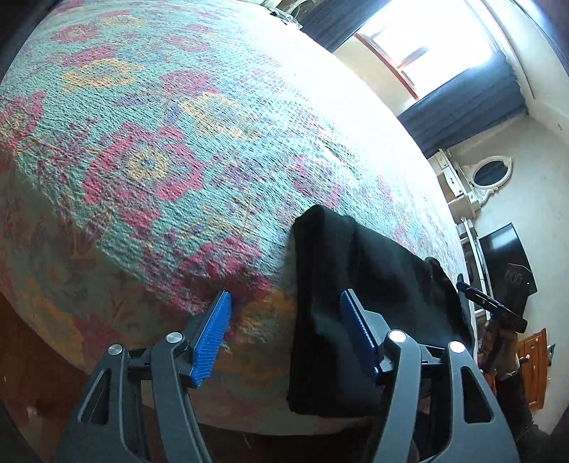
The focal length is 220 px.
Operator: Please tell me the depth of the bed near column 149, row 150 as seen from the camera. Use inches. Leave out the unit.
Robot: 4.4
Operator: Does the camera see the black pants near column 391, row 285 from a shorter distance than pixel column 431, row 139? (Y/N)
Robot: Y
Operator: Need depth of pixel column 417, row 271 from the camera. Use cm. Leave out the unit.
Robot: 24.6
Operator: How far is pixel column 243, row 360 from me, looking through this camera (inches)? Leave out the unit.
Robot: 4.0
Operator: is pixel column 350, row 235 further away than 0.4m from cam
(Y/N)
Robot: N
